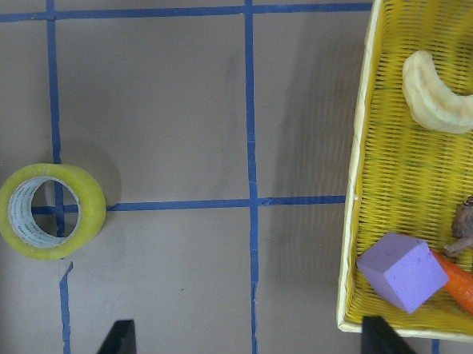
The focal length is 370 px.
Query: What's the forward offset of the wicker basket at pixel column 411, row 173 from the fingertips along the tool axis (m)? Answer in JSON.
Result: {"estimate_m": 0.31}
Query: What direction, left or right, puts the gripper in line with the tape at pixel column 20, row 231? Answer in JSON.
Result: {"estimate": "left"}
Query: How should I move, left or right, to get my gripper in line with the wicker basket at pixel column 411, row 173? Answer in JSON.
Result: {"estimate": "right"}
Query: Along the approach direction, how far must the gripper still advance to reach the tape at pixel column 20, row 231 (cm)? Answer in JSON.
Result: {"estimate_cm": 27}
